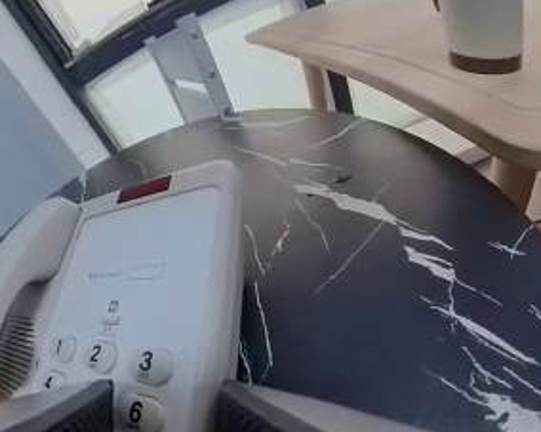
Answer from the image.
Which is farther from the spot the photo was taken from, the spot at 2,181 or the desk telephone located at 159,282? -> The spot at 2,181.
